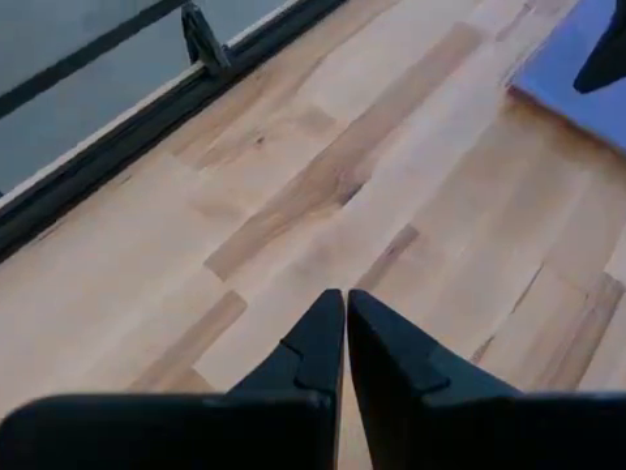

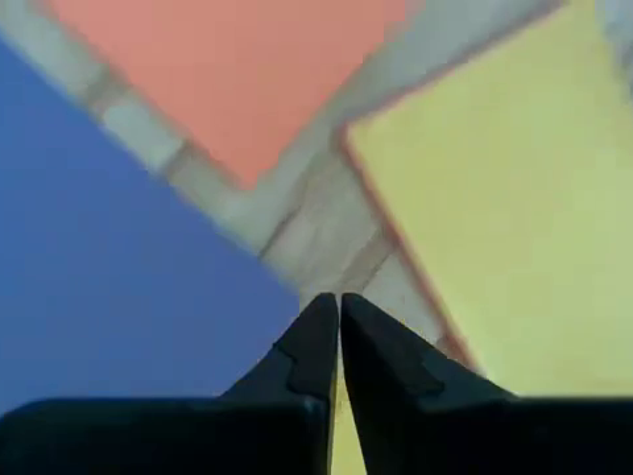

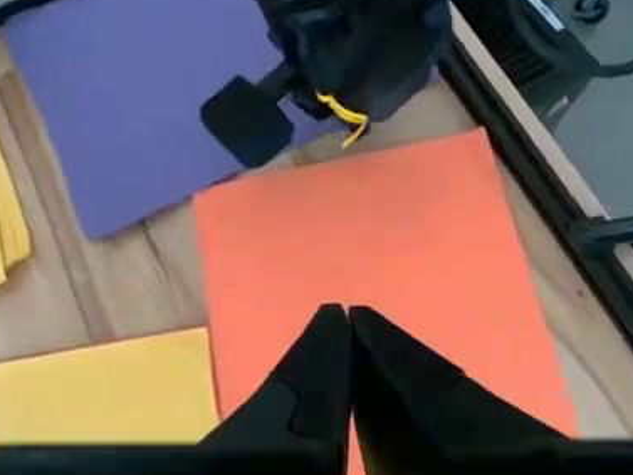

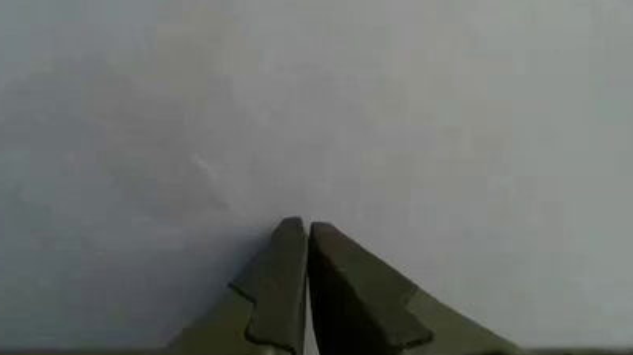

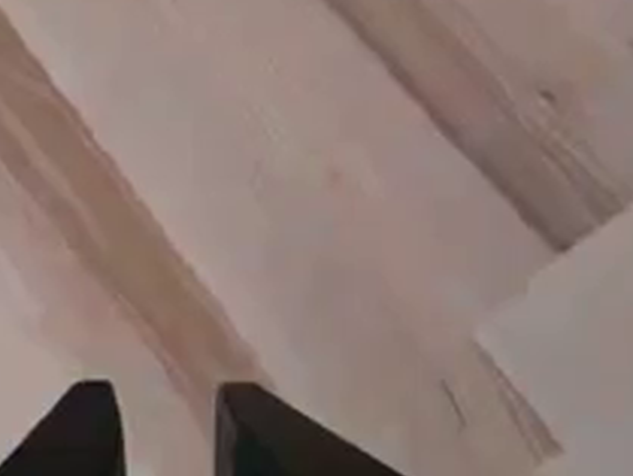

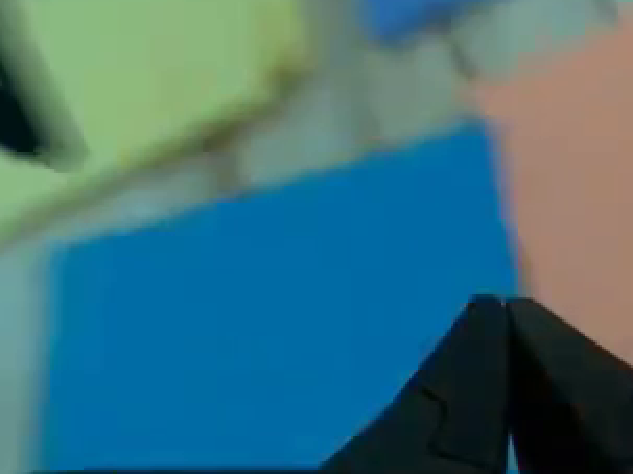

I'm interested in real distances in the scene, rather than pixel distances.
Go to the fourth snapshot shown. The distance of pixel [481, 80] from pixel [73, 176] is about 98 millimetres.
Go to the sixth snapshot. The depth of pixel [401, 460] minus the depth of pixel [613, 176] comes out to -219 millimetres.
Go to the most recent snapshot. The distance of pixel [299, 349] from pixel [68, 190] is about 207 millimetres.
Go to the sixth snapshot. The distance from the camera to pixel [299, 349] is 350 millimetres.
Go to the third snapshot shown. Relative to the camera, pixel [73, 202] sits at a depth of 425 millimetres.
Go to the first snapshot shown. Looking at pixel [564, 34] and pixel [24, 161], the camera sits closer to pixel [564, 34].
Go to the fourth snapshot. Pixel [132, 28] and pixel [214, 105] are 20 millimetres apart.
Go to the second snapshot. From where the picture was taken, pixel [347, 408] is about 276 millimetres away.
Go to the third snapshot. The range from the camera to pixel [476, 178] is 414 millimetres.
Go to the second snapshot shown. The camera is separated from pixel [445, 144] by 314 millimetres.
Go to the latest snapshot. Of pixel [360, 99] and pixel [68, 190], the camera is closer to pixel [360, 99].
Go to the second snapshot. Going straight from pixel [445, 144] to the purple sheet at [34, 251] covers 273 millimetres.
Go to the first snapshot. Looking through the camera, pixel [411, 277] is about 300 millimetres away.
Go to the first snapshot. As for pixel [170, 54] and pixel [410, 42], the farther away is pixel [170, 54].
